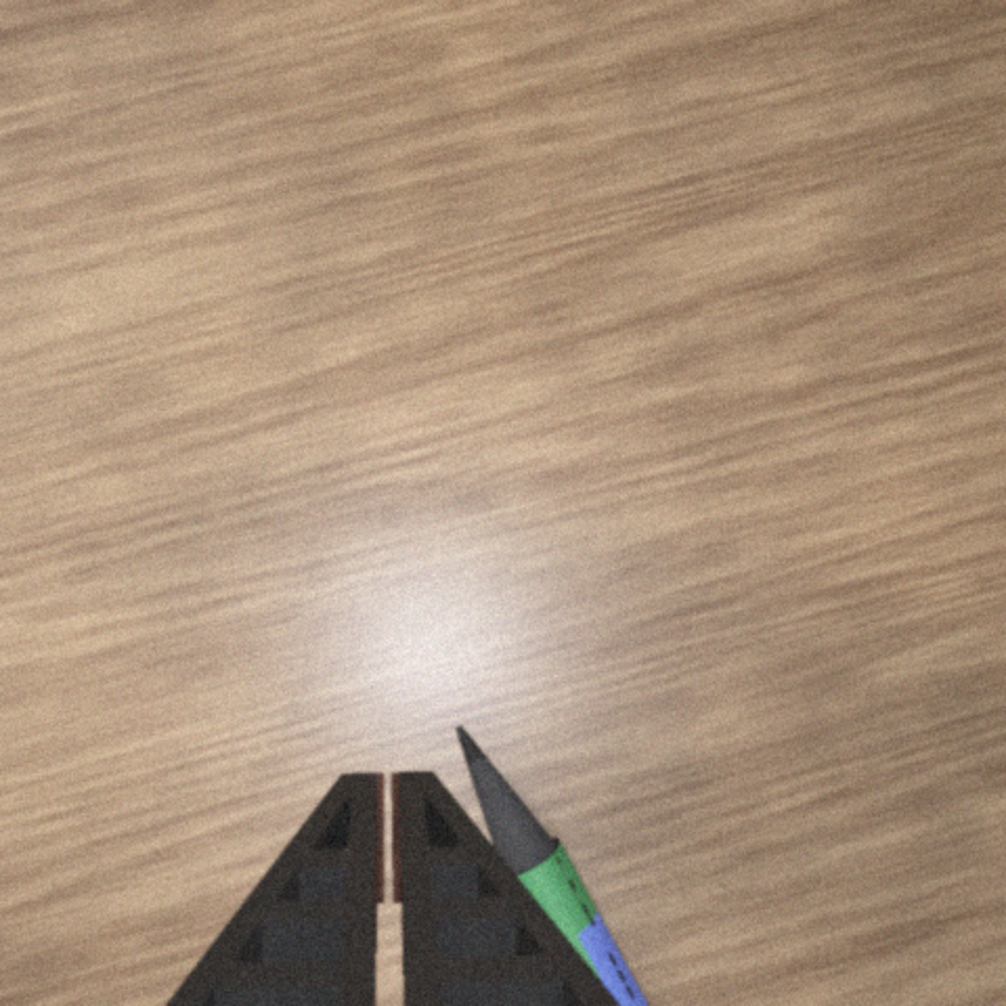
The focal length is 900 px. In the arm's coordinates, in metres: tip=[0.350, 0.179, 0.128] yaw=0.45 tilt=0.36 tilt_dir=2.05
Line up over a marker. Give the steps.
Marker: at (548, 872)
Spot straight below the gripper: (391, 699)
Offset right in the picture ≈ 0.035 m
Offset up in the picture ≈ -0.037 m
Picture right, in the arm's axes = (cos(yaw), sin(yaw)) = (cos(0.45), sin(0.45)) = (0.900, 0.435)
Picture up, in the arm's axes = (-sin(yaw), cos(yaw)) = (-0.435, 0.900)
Move = offset right × picture right + offset up × picture up = 0.035 × (0.900, 0.435) + (-0.037) × (-0.435, 0.900) = (0.048, -0.018) m
New position = tip + move = (0.350, 0.179) + (0.048, -0.018) = (0.398, 0.161) m
Distance to move = √(0.048² + (-0.018)²) = 0.051 m
Lined up already (within 0.02 m)? 0.051 ≥ 0.02, so no
